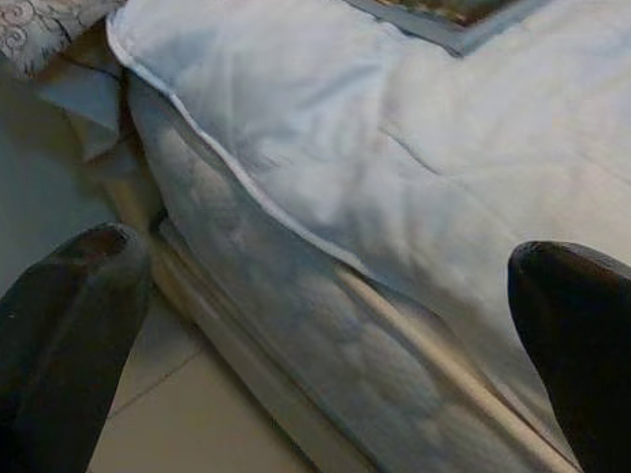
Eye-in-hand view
Please verify whether the lens is less than 0.31 m from the point at (348, 429). Answer: Nope.
Compute the depth of the point at (288, 398) in camera coordinates. Answer: Roughly 0.649 m.
So how far away from us is the point at (396, 373) in this picture? Answer: Roughly 0.375 m.
Give an estimate of the distance between the point at (396, 373) and the point at (348, 429). Answer: Roughly 0.157 m.
Can you tell how far the point at (186, 93) is from the camera? Answer: Roughly 0.473 m.
How much depth separates the point at (536, 174) from the point at (298, 123)? Answer: Roughly 0.084 m.
